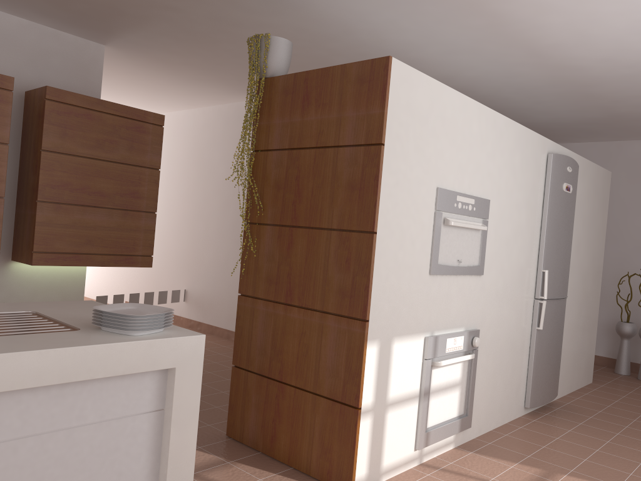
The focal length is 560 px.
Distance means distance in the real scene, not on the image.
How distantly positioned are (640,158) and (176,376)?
5915 mm

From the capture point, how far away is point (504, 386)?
146 inches

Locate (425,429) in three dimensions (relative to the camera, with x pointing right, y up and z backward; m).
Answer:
(0.55, -0.99, -2.93)

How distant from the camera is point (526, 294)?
3.89 m

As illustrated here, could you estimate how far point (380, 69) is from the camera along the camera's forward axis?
253 cm

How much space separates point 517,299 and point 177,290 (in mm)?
3822

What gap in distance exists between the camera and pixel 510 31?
337cm

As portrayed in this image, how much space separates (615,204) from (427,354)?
436cm

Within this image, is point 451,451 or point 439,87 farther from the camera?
point 451,451

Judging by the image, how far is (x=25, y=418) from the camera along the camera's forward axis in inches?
59.1

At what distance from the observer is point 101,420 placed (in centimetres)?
166

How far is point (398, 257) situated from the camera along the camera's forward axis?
8.73ft

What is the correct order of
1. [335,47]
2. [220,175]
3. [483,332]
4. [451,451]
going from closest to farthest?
[451,451], [483,332], [335,47], [220,175]

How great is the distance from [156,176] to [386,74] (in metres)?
2.43

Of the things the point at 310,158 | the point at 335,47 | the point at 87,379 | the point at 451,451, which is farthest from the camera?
the point at 335,47

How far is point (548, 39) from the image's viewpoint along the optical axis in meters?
3.44

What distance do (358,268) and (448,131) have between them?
0.94 meters

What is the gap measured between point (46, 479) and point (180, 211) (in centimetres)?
512

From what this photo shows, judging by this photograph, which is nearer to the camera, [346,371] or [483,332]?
[346,371]

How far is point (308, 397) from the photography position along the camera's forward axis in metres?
2.72

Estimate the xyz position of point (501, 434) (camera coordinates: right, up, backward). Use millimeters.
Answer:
(1154, -1239, -3549)

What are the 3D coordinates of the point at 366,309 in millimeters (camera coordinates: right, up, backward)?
(208, -313, -2509)

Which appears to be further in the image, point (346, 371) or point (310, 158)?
point (310, 158)
